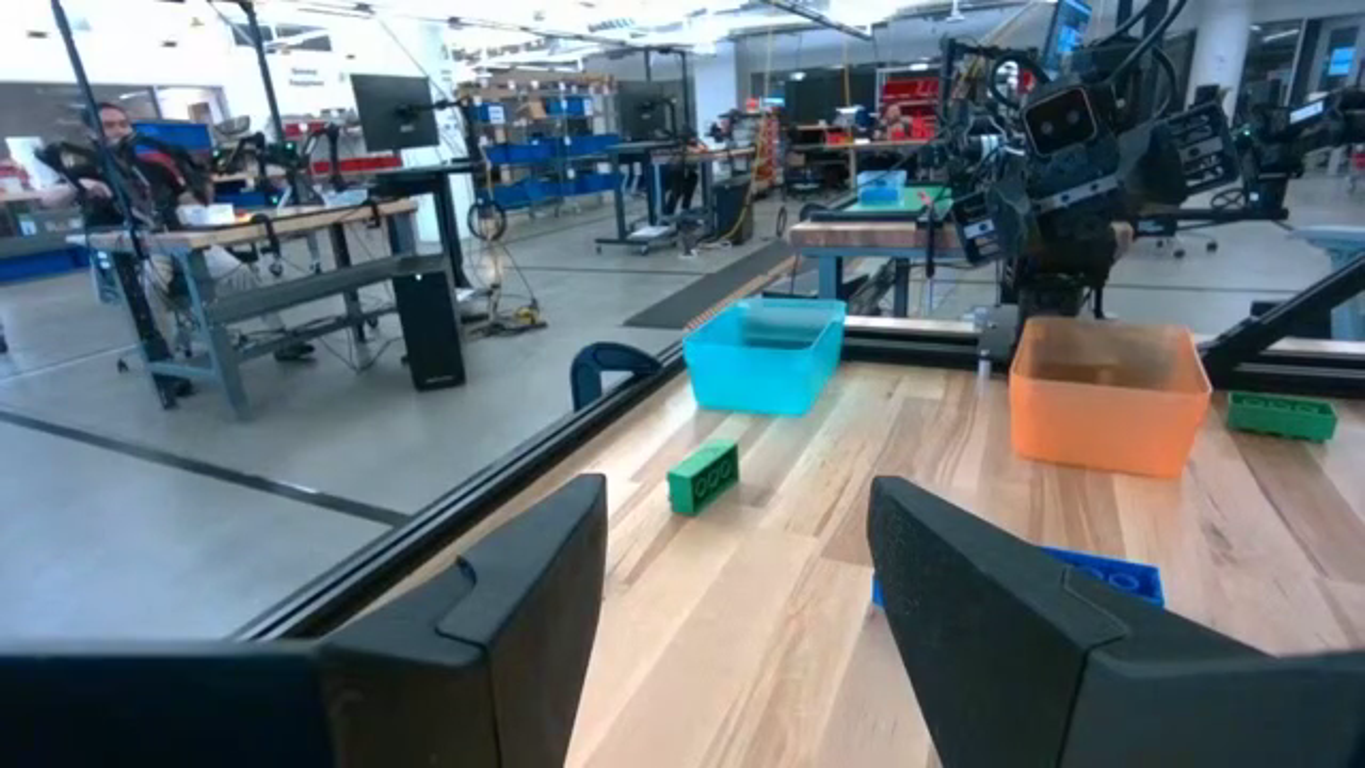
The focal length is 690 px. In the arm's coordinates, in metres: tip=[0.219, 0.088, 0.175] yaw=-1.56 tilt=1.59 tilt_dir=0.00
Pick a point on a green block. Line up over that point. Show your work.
Green block: at (704, 476)
Spot straight below the gripper: below the picture
Offset right in the picture ≈ -0.010 m
Offset up in the picture ≈ 0.353 m
Picture right, in the arm's axes = (cos(yaw), sin(yaw)) = (cos(-1.56), sin(-1.56)) = (0.011, -1.000)
Picture up, in the arm's axes = (-sin(yaw), cos(yaw)) = (1.000, 0.011)
Move = offset right × picture right + offset up × picture up = -0.010 × (0.011, -1.000) + 0.353 × (1.000, 0.011) = (0.353, 0.014) m
Goal = tip + move = (0.219, 0.088) + (0.353, 0.014) = (0.572, 0.102) m
Distance to move = √(0.353² + 0.014²) = 0.353 m
Lined up already (within 0.02 m)? 0.353 ≥ 0.02, so no
